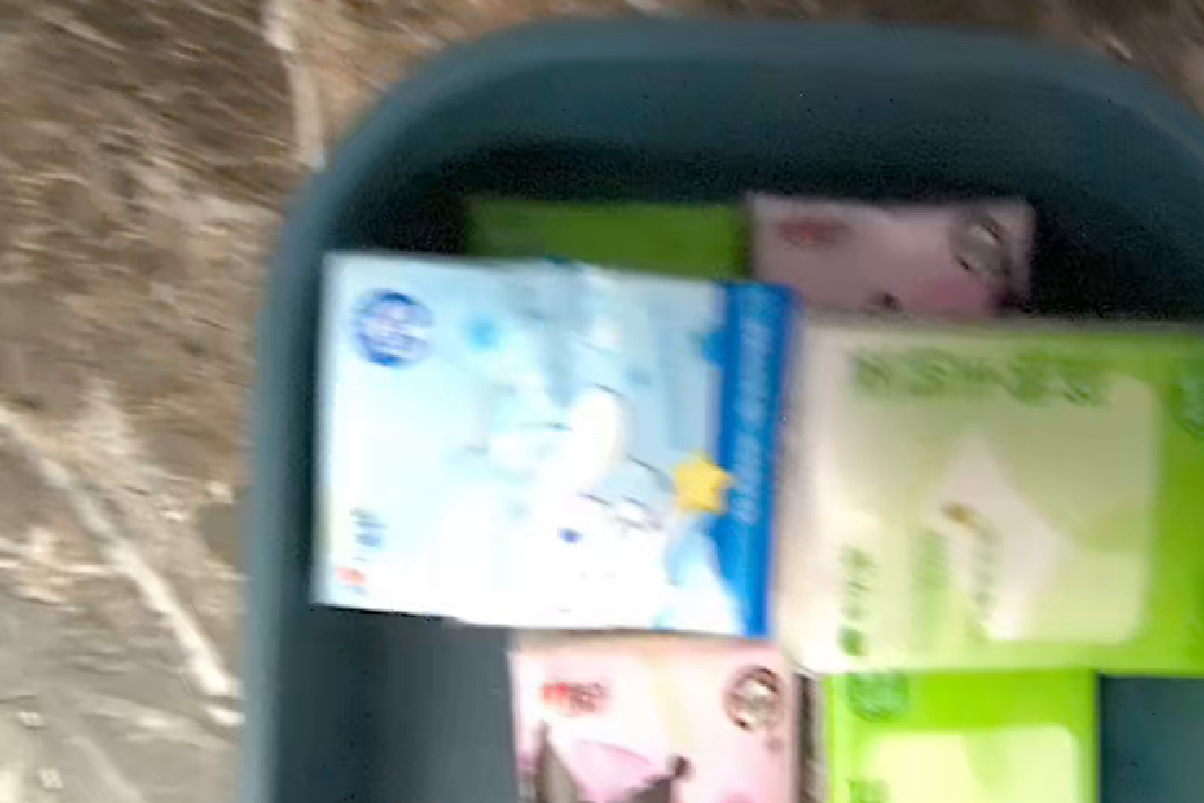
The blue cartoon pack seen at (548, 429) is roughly 3 inches across.
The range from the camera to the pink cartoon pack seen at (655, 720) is 8 inches.
